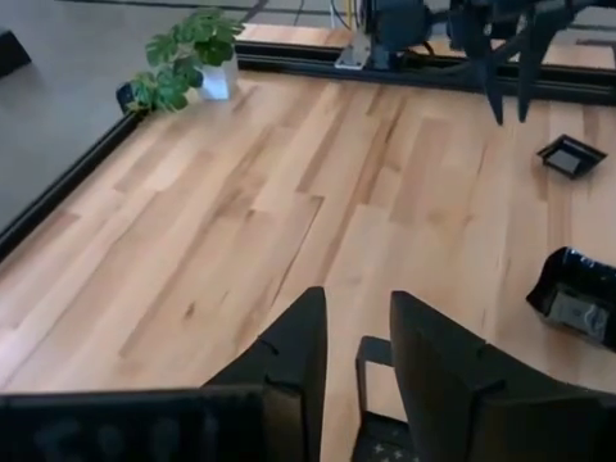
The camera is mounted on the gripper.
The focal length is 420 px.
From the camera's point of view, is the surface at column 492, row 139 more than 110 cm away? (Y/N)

N

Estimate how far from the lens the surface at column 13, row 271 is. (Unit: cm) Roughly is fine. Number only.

52

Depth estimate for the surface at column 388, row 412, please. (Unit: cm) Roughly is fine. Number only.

36

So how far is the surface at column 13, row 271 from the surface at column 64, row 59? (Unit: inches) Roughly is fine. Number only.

121

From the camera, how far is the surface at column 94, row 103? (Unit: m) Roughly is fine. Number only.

2.54

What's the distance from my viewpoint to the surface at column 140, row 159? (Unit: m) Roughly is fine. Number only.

0.64

